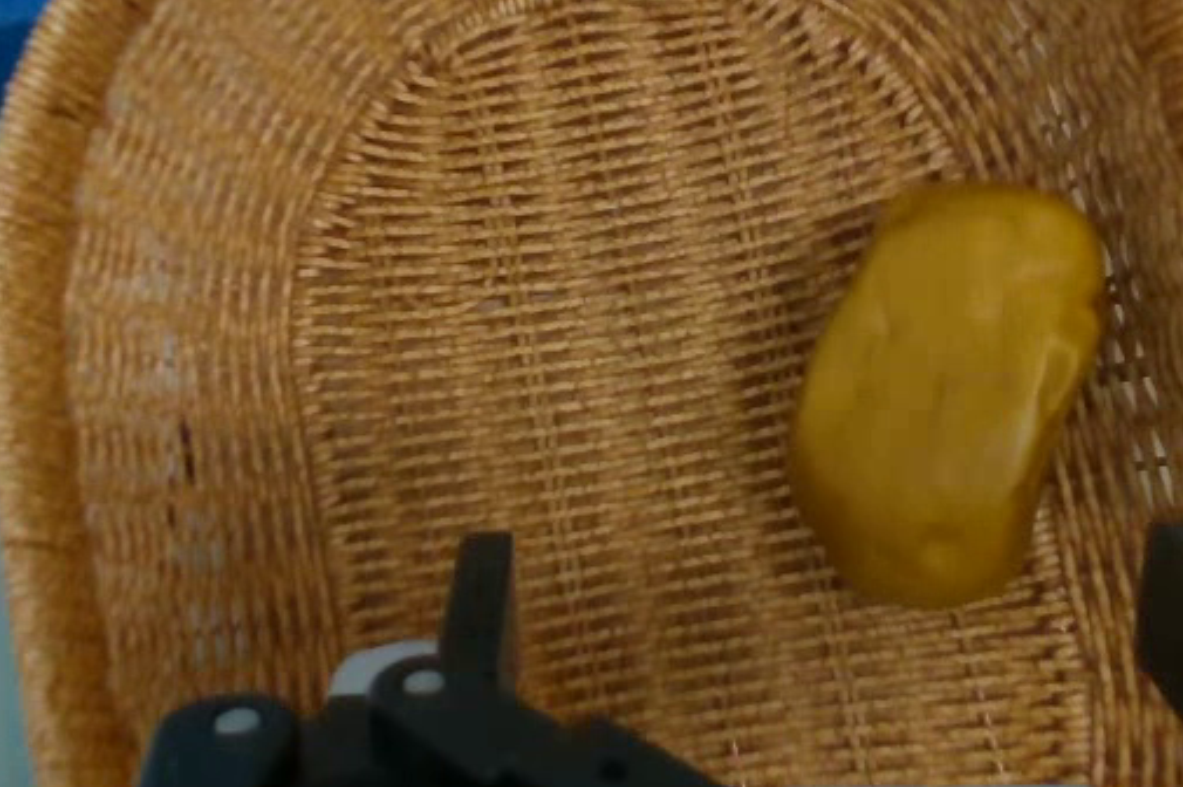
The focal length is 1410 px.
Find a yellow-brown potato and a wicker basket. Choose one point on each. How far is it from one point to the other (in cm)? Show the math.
Yellow-brown potato: pixel (956, 345), depth: about 28.7 cm
Wicker basket: pixel (436, 188), depth: about 36.3 cm
Difference in the image plane: about 12.2 cm
Depth difference = 36.3 - 28.7 = 7.6 cm
Total distance = sqrt(difference in the image plane^2 + depth difference^2) = sqrt(12.2^2 + 7.6^2) = 14.4 cm
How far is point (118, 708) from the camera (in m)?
0.311
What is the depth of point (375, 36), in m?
0.363
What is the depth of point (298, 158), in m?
0.363
